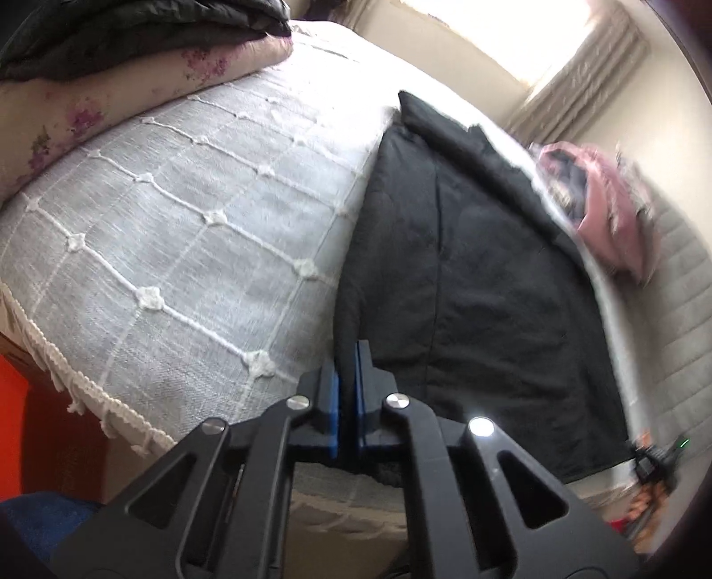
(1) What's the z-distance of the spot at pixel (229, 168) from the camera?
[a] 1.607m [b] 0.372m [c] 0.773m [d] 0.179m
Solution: d
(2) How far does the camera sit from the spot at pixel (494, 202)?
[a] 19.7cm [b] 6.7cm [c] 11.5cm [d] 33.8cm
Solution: d
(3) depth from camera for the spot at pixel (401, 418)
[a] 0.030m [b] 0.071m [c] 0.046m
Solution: b
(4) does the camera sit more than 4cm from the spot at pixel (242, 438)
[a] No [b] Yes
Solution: b
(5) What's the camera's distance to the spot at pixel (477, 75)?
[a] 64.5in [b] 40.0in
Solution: a
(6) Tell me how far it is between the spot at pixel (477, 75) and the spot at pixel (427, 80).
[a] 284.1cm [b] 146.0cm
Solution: b
